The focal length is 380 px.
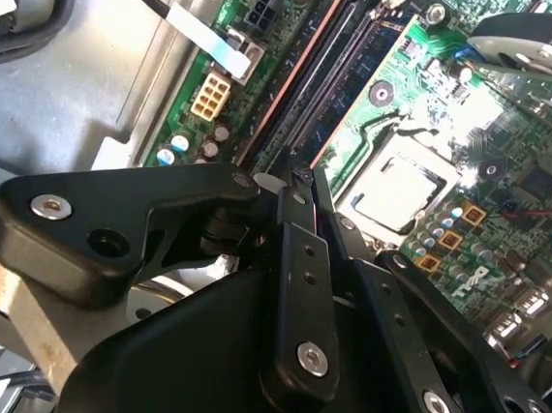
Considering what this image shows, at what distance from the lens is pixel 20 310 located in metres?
0.07

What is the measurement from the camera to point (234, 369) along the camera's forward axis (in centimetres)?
6.4

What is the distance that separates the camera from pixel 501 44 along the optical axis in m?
0.13

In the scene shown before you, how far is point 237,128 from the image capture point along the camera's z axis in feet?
0.56

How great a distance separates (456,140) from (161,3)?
5.88 inches

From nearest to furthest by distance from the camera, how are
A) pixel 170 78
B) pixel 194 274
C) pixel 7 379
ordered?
pixel 7 379 → pixel 170 78 → pixel 194 274

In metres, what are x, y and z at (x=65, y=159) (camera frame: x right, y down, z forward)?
(-0.110, -0.025, 0.201)

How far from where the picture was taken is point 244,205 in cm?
11.1

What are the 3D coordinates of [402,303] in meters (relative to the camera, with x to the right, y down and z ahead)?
(0.030, 0.023, 0.091)

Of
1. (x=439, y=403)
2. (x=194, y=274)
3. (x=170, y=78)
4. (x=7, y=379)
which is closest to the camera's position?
(x=439, y=403)

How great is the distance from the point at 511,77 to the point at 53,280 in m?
0.16

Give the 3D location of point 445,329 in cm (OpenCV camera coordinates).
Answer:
(4.3, 3.1, 9.5)

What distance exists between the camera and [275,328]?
0.07 meters

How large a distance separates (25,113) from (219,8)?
110 mm

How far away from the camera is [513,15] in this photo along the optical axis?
12.3 cm

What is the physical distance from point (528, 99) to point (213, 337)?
157mm

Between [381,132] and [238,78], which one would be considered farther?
[381,132]

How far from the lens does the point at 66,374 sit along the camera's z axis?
6.0 cm

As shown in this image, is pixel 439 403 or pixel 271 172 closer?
pixel 439 403

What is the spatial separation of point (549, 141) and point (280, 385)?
20.3 centimetres

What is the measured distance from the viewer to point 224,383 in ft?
0.20

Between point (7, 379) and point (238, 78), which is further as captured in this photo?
point (238, 78)

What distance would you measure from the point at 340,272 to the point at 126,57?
0.476 ft
